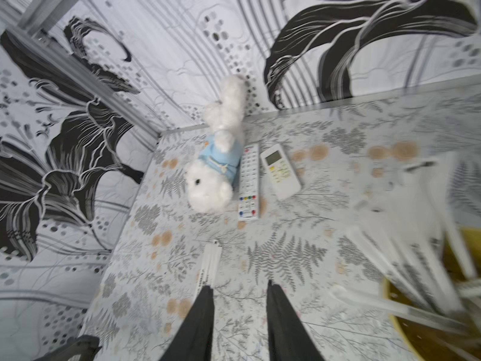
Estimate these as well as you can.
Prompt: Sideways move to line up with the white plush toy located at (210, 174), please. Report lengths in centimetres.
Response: 7.0 left

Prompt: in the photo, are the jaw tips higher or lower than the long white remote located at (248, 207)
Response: lower

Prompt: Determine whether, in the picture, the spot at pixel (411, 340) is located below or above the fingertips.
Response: below

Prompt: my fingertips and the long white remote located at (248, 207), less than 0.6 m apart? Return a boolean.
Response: true

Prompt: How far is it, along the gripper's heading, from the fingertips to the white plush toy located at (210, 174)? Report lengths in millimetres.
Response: 340

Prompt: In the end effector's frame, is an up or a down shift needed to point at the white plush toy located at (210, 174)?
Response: down

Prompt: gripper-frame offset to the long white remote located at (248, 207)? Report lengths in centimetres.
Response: 1.4 right, then 16.2 down, then 31.5 forward

